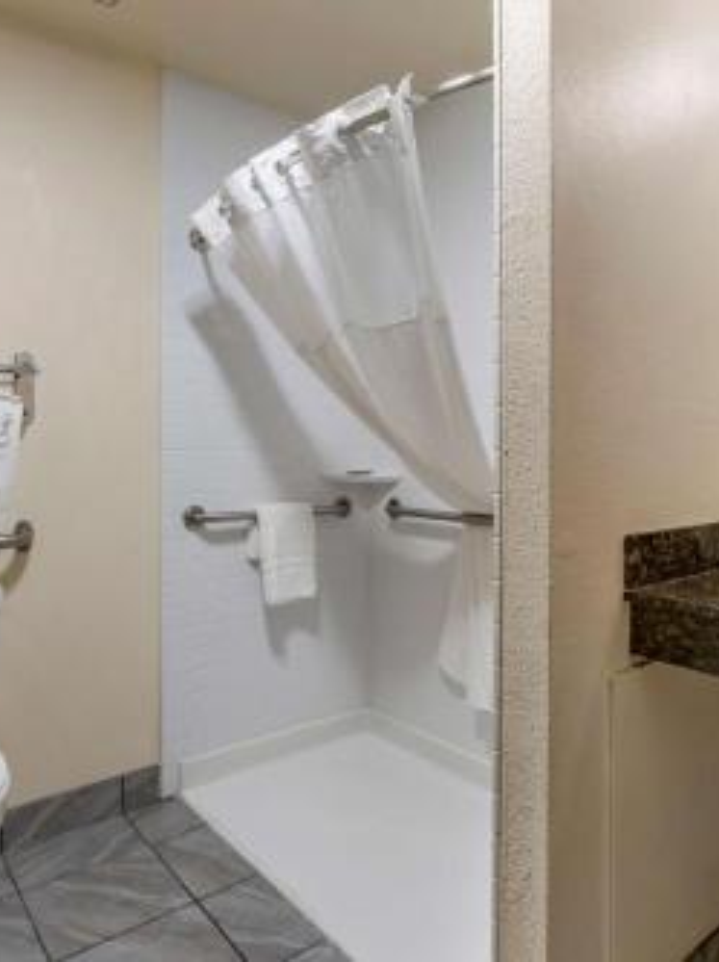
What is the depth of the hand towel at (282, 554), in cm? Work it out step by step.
Edges: (280, 502), (282, 605)
Real size ≈ 36.6 cm
Size in pixels = √((282 - 280)² + (605 - 502)²) = 103 px
Focal length ≈ 710 px
Depth = focal length · real size / size in pixels = 710 · 36.6 / 103 = 252.3 cm
